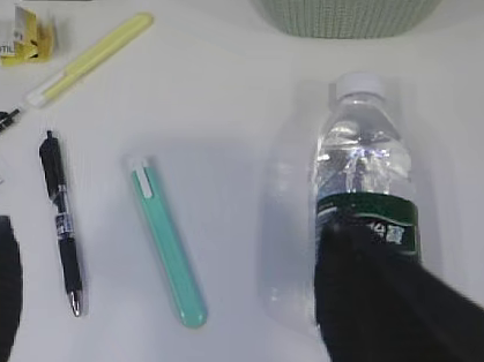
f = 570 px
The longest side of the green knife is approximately 13.1 cm.
